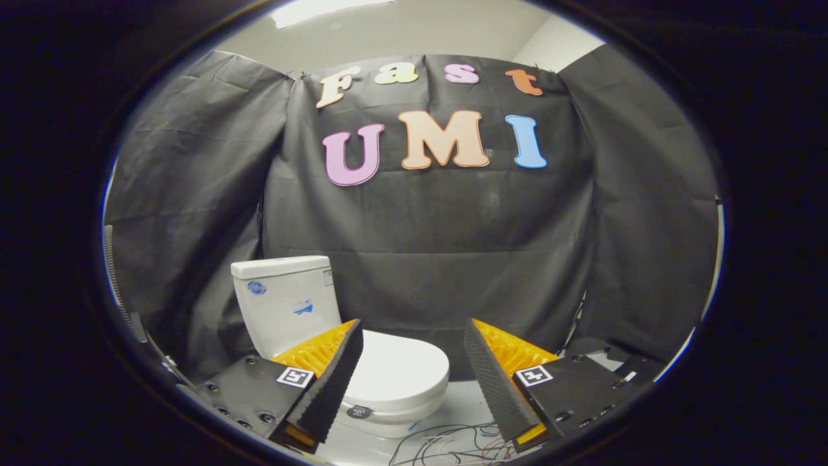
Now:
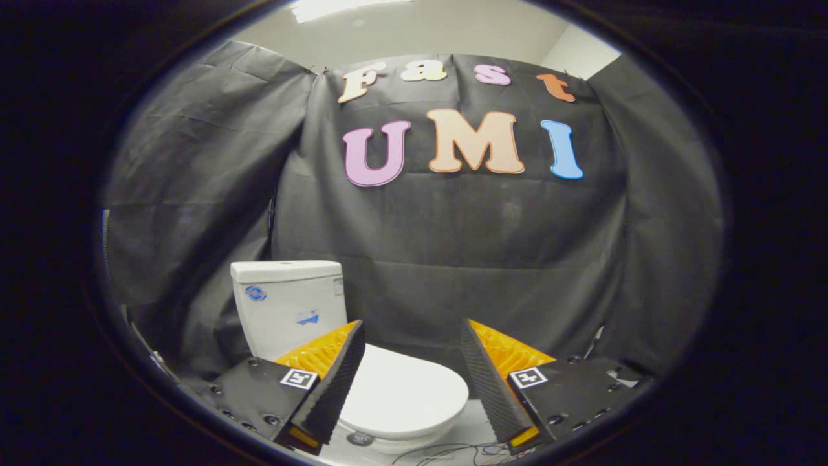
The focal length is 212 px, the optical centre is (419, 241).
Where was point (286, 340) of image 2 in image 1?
[286, 329]
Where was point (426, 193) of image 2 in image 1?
[401, 188]
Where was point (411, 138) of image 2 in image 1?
[385, 139]
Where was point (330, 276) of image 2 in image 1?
[320, 268]
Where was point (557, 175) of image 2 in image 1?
[521, 166]
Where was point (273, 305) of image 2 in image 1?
[272, 298]
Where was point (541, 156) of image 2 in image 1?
[506, 149]
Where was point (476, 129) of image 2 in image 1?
[444, 128]
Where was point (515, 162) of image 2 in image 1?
[480, 156]
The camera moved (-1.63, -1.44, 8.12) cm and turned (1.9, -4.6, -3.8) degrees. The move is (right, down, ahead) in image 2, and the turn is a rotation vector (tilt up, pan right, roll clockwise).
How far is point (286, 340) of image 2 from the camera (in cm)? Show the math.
Same point in image 1: (286, 329)
Lens distortion: too large to triangulate
Estimated depth ≈ 43.5 cm
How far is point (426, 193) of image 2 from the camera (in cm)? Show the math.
Same point in image 1: (401, 188)
Lens distortion: too large to triangulate
Estimated depth ≈ 71.9 cm
